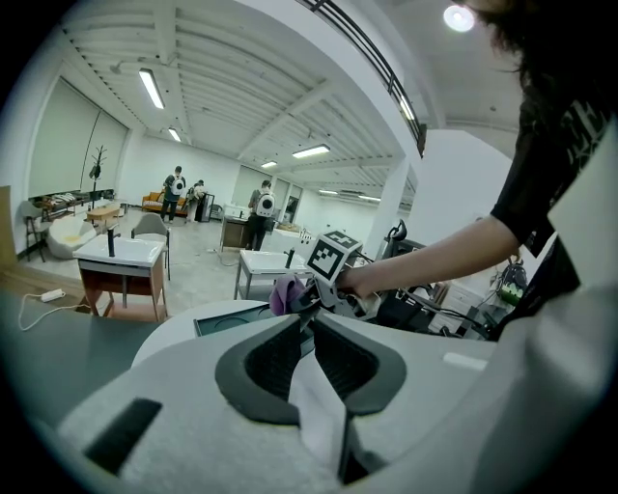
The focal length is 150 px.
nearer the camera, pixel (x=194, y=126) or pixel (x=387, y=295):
pixel (x=387, y=295)
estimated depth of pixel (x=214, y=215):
4.64m
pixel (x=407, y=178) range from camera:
2.55m
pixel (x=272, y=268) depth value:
1.18m
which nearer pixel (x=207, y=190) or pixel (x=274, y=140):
pixel (x=274, y=140)
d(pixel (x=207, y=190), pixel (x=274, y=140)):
2.95m
